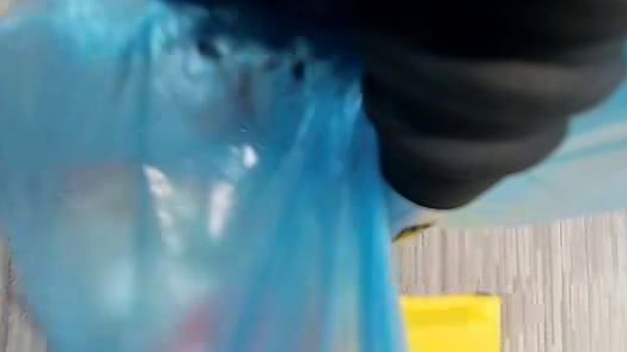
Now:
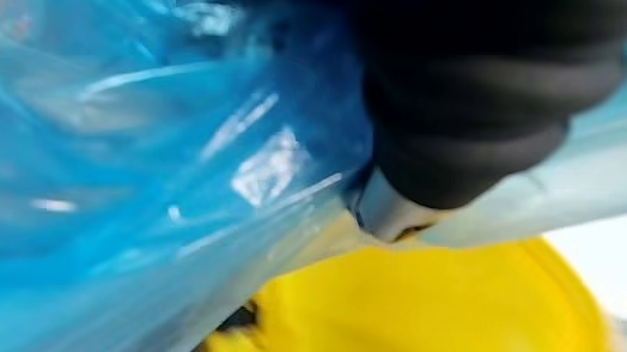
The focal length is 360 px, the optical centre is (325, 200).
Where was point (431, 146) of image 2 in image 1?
on the gripper
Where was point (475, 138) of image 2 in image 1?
on the gripper
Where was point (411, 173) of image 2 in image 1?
on the gripper
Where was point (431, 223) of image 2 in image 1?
on the gripper
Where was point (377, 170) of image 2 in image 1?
on the gripper
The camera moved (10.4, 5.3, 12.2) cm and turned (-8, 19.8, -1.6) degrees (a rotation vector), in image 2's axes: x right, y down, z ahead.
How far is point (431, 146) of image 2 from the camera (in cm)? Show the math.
In image 1: it moves with the camera, so can't triangulate
Depth by eye ≈ 6.6 cm
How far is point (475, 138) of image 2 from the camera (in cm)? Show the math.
In image 1: it moves with the camera, so can't triangulate
Depth by eye ≈ 6.3 cm
